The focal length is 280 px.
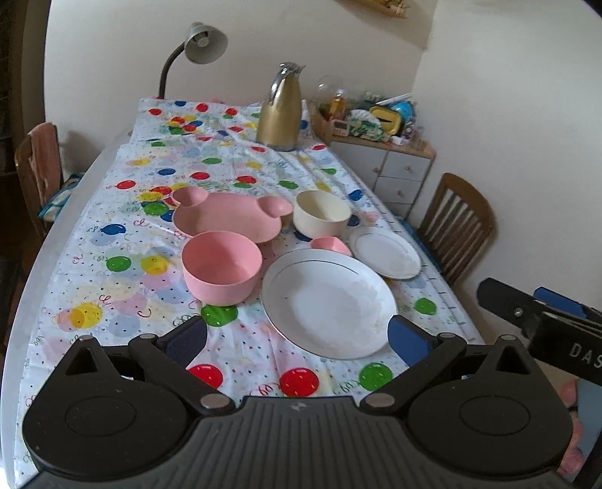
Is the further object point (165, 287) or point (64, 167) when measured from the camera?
point (64, 167)

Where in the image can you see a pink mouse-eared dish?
[230,216]

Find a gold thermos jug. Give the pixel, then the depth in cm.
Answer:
(280, 109), 80.9 cm

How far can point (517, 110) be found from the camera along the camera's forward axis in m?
0.778

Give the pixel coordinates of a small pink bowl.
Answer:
[331, 245]

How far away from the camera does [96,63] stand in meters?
0.770

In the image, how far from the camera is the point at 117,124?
3.272 feet

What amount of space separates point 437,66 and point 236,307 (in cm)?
153.7

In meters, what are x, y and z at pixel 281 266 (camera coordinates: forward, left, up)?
(0.447, 0.027, -0.024)

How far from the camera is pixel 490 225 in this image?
880 millimetres

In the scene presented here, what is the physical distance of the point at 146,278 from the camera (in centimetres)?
39.2

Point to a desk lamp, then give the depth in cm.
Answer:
(199, 41), 69.6 cm

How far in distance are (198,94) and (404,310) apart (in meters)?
1.173

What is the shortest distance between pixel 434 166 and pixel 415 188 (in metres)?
0.156

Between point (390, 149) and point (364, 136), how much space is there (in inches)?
5.43

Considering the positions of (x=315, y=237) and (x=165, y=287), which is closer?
(x=165, y=287)

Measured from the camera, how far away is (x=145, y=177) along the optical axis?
2.008 feet

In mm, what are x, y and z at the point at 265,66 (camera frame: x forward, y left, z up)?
(1061, 147, 828)

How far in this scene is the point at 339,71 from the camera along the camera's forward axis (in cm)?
117.2

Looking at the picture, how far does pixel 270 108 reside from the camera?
80.9 cm

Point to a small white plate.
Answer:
(384, 252)

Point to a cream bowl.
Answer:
[322, 213]
